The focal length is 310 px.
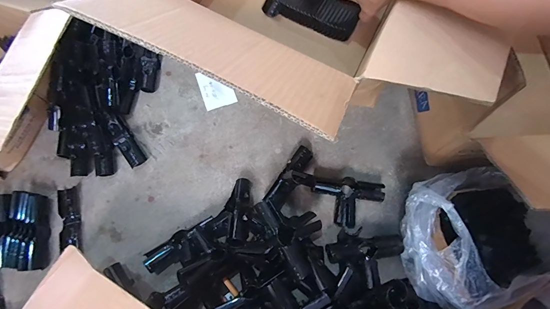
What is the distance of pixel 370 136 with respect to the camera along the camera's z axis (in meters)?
0.620

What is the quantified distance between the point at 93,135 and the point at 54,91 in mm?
128

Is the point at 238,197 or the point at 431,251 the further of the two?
the point at 238,197

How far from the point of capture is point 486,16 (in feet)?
1.015

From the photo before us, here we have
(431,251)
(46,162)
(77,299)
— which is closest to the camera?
(77,299)

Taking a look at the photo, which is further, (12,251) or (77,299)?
(12,251)

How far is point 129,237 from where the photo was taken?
559mm

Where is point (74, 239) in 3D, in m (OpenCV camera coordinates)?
(-0.360, 0.153, 0.550)

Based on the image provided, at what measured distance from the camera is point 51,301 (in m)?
0.407

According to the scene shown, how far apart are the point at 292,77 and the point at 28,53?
45.4 centimetres

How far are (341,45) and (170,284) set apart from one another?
1.666ft

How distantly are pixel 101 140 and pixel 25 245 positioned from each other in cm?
21.8

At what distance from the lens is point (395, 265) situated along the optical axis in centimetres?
54.2

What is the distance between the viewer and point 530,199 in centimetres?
38.6

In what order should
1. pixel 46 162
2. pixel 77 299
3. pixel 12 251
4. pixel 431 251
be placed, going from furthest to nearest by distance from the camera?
pixel 46 162
pixel 12 251
pixel 431 251
pixel 77 299

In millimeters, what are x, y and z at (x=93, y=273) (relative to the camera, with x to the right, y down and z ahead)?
(-244, 161, 412)

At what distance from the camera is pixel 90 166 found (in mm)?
590

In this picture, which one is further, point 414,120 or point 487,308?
point 414,120

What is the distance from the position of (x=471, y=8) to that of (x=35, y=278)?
2.457ft

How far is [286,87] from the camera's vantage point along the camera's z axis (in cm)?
30.4

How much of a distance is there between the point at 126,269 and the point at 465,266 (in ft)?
1.766

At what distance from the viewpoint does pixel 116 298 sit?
0.398m

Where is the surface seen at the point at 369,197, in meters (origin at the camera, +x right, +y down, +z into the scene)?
(0.172, 0.079, 0.557)
